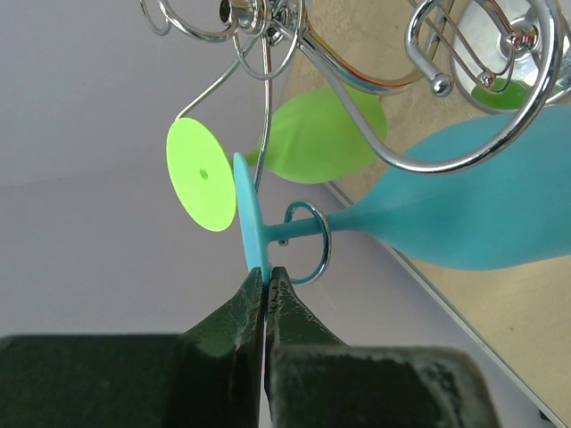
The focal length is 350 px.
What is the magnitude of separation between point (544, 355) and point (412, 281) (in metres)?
0.200

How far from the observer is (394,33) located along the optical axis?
0.453m

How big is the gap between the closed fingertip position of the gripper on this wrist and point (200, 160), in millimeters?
107

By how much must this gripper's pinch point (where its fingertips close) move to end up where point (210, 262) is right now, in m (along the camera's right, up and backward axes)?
(-0.107, -0.041, -0.352)

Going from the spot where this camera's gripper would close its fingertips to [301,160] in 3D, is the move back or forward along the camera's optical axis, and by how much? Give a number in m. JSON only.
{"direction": "forward", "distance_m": 0.115}

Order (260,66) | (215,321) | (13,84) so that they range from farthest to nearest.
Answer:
(260,66), (13,84), (215,321)

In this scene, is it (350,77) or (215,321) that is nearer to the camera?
(215,321)

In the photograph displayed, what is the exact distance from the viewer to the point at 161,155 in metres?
0.603

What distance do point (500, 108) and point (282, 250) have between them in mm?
346

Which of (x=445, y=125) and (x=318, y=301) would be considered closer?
(x=445, y=125)

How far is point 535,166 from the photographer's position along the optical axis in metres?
0.144

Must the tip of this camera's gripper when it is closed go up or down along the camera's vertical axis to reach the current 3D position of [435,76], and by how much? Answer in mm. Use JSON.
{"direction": "up", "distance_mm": 63}

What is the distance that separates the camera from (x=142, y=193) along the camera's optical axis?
0.556m

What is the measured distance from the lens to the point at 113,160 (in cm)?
55.6

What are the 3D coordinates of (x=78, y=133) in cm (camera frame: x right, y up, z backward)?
(-30.5, 12.1, -49.6)

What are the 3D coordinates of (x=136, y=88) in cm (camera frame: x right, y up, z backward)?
(-22.3, 18.7, -50.2)

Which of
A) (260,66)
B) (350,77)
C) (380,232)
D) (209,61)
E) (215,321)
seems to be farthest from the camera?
(260,66)

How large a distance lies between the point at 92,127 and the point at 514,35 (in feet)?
1.740

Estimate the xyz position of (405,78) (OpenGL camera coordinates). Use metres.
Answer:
(0.073, 0.088, -0.217)

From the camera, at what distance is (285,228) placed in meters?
0.152

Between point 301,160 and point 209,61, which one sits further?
point 209,61

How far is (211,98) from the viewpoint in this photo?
23.04 inches

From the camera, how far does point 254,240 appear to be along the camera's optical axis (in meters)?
0.143

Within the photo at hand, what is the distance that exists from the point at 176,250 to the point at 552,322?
19.01 inches

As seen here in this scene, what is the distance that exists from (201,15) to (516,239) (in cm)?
49.8

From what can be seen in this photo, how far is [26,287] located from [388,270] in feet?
1.651

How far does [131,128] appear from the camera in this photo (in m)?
0.538
